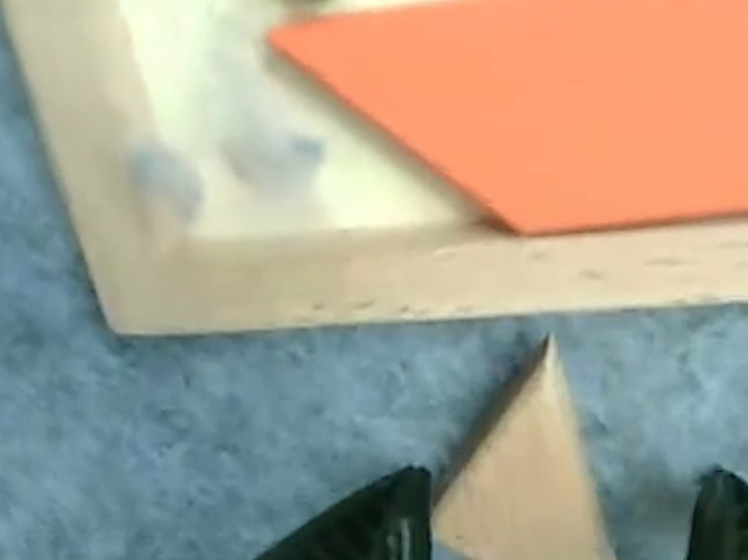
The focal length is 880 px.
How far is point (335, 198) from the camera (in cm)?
10.5
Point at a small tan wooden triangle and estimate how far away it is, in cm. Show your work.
Pixel: (533, 512)
Endpoints: (433, 529), (594, 485)
Apparent span = √((594 − 433)² + (529 − 485)²) = 167 px
Real span ≈ 2.3 cm
Distance from the camera = focal length × real span ÷ apparent span = 880 × 2.3 ÷ 167 = 12.1 cm
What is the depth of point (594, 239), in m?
0.10
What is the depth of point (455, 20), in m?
0.09
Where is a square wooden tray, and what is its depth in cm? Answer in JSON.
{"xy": [621, 269], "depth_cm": 10.0}
